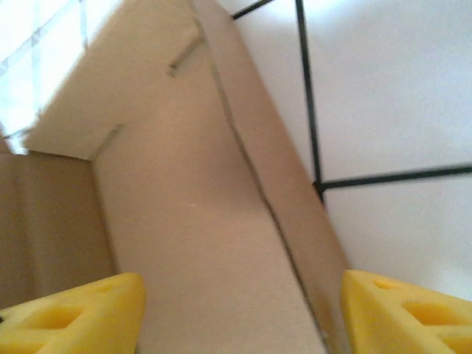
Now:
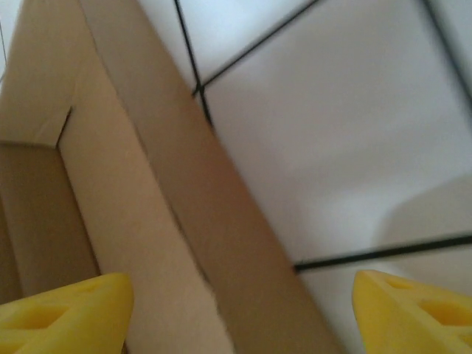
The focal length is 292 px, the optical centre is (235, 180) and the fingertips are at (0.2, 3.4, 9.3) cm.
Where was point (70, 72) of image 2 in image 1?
[134, 92]
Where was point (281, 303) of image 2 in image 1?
out of view
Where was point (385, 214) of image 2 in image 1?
out of view
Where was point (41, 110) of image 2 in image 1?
[86, 125]
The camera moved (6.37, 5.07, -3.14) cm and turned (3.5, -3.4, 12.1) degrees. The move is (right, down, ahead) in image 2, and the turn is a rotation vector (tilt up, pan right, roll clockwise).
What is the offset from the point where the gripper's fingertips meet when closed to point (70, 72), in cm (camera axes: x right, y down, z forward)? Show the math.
Same point in image 1: (134, 92)
Lens distortion: small
Corrected for the turn = (134, 92) rotated by (-3.5, 3.4, -12.1) degrees = (140, 133)
Disparity in x = 140 - 70 = 70 px
Pixels from centre = 140 - 235 = -95 px
Depth = (focal length · move right - pixels from centre · move ahead) / disparity = (292 · 6.37 - (-95) · (-3.14)) / 70 = (1860.04 - 298.3) / 70 = 1561.74 / 70 = 22.3 cm
Right of the camera ≈ -12.8 cm
Down from the camera ≈ -8.3 cm
Offset = (right, down, depth) - fingertips = (-12.8, -8.3, 22.3) - (0.2, 3.4, 9.3) = (-13.0, -11.7, 13.0) cm
Is that point where the fingertips would close? no
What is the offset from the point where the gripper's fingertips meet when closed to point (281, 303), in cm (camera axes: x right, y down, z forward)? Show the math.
Same point in image 1: out of view, so can't triangulate
Depth by eye ≈ 11.5 cm
Right of the camera = (x - centre x) · depth / focal length = (281 - 235) · 11.5 / 292 = 1.8 cm
Down from the camera = (y - centre y) · depth / focal length = (303 - 180) · 11.5 / 292 = 4.8 cm
Offset = (right, down, depth) - fingertips = (1.8, 4.8, 11.5) - (0.2, 3.4, 9.3) = (1.6, 1.4, 2.2) cm
Is that point where the fingertips would close? no
